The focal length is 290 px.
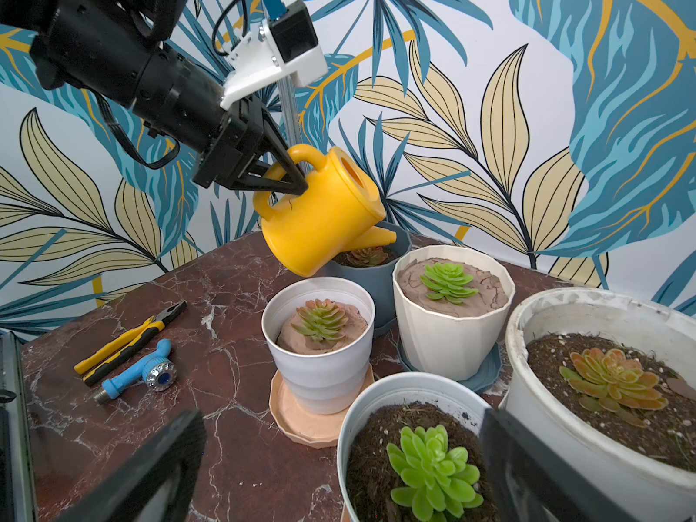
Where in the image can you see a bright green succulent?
(432, 474)

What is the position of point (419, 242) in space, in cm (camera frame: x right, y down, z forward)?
(16.2, -4.1, 67.5)

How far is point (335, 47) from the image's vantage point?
67.2 centimetres

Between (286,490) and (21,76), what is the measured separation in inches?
27.59

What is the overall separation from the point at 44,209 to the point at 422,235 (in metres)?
0.773

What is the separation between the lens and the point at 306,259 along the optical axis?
0.336m

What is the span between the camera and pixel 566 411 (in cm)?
20.4

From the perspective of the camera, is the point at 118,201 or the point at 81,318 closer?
the point at 81,318

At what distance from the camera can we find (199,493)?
1.019ft

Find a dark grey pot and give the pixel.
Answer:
(387, 279)

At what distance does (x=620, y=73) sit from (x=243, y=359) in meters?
0.656

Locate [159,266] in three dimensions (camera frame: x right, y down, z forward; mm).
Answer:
(-463, 12, 709)

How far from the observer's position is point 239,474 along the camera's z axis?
1.059ft

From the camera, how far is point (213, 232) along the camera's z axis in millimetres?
786

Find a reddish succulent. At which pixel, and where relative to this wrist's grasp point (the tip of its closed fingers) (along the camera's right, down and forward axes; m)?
[367, 257], offset (0.030, -0.055, 0.344)

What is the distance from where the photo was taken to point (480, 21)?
0.479 m

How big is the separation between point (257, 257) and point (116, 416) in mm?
370

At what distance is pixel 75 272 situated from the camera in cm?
59.2

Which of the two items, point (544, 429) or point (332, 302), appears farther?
point (332, 302)

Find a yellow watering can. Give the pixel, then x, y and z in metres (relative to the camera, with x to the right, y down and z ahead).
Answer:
(319,212), at (-0.031, -0.048, 0.310)

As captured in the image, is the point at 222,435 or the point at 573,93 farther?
the point at 573,93
